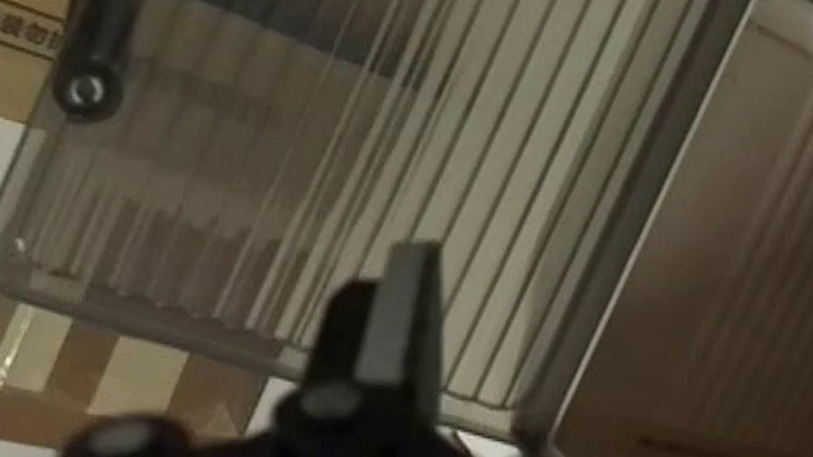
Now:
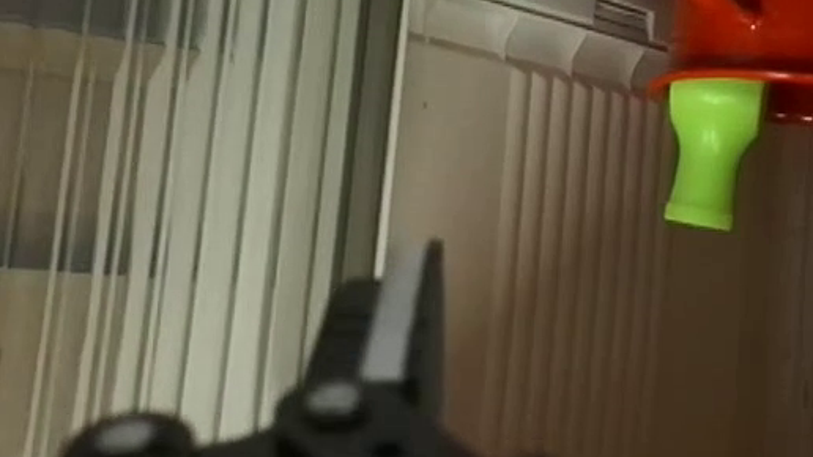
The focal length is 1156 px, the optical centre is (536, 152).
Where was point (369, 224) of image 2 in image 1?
[655, 173]
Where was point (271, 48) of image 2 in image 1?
[627, 6]
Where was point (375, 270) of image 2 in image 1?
[647, 212]
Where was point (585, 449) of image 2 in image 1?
[766, 410]
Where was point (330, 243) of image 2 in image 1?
[618, 178]
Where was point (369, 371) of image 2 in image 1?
on the gripper
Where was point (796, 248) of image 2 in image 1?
out of view
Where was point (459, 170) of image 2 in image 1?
[743, 142]
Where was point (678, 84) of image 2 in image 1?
out of view
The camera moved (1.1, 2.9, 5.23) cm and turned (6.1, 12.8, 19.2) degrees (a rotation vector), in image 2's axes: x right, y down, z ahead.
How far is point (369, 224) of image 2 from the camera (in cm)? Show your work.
Match in image 1: (655, 173)
Lens distortion: small
Without the rotation = (655, 173) rotated by (-6.1, -12.8, -19.2) degrees = (421, 298)
Disparity in y = 298 − 224 = 74 px
Pixels from centre = 298 − 152 = 146 px
Depth = (focal length × move down − pixels from centre × move ahead) / disparity = (1156 × 2.9 − 146 × 5.23) / 74 = (3352.4 − 763.58) / 74 = 2588.82 / 74 = 35.0 cm
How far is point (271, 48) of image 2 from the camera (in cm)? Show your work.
Match in image 1: (627, 6)
Lens distortion: small
Without the rotation = (627, 6) rotated by (-6.1, -12.8, -19.2) degrees = (339, 149)
Disparity in y = 149 − 48 = 101 px
Pixels from centre = 149 − 152 = -3 px
Depth = (focal length × move down − pixels from centre × move ahead) / disparity = (1156 × 2.9 − (-3) × 5.23) / 101 = (3352.4 − (-15.69)) / 101 = 3368.09 / 101 = 33.3 cm
